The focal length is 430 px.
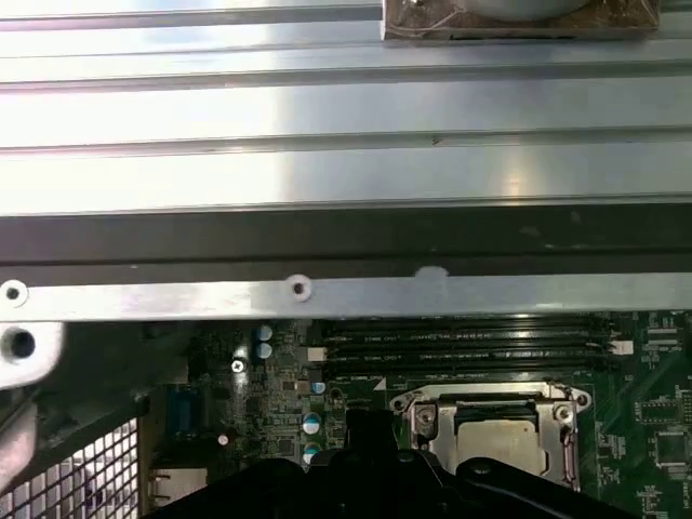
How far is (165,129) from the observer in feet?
0.828

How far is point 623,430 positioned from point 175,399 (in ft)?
0.745

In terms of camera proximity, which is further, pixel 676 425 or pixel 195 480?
pixel 676 425

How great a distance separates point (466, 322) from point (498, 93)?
139 millimetres

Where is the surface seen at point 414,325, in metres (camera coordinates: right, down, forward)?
(0.036, 0.031, 0.219)

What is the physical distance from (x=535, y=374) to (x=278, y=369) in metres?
0.132

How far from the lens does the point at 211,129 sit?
0.253 m

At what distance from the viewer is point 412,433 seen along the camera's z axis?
8.44 inches

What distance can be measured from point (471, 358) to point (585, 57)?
0.631ft

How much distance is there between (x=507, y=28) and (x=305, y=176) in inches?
5.71

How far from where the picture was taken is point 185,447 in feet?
0.685

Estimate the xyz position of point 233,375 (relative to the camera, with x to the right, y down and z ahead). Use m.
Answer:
(-0.057, 0.057, 0.220)

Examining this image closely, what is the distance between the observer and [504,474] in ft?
0.344

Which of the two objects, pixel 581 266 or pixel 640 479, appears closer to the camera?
pixel 581 266

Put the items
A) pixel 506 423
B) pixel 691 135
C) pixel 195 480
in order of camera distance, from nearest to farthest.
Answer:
pixel 195 480
pixel 506 423
pixel 691 135

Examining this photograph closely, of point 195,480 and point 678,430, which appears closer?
point 195,480

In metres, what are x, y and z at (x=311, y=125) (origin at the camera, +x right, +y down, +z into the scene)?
(-0.019, -0.082, 0.253)

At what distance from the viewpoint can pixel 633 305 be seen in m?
0.073

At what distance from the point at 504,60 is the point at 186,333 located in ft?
0.766

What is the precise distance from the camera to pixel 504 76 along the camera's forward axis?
0.254 metres

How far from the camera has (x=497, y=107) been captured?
9.97 inches

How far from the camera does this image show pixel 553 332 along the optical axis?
0.715ft

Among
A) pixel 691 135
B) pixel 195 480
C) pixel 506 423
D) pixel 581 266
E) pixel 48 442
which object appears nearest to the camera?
pixel 581 266
